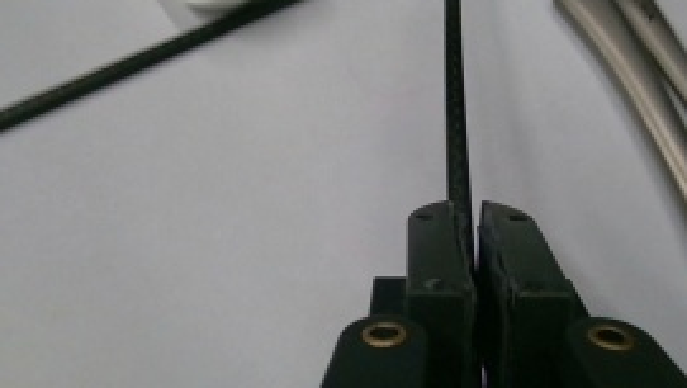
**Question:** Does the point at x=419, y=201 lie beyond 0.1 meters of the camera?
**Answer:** Yep.

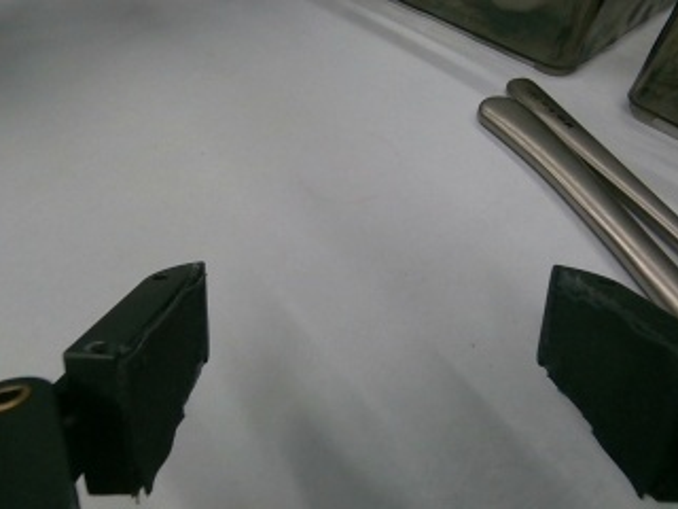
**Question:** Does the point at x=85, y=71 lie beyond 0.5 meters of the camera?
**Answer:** Nope.

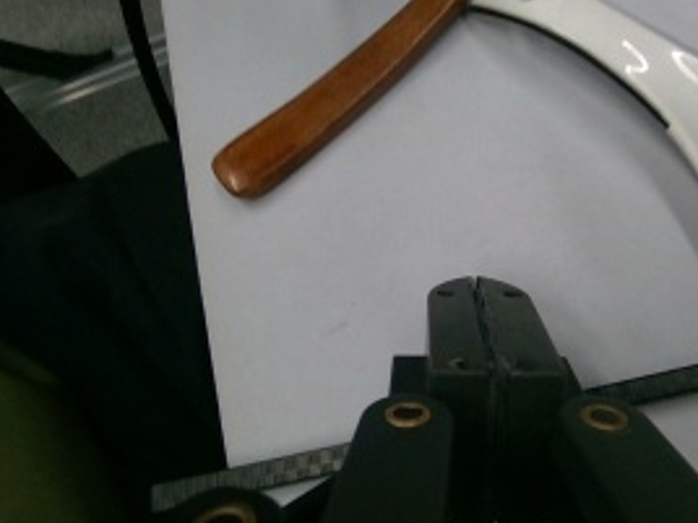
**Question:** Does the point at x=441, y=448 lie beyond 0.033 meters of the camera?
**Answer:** Yep.

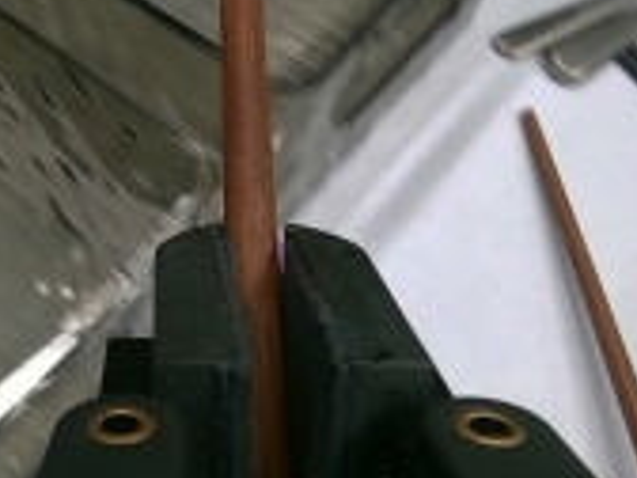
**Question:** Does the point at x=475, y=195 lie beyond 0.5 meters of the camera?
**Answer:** Nope.

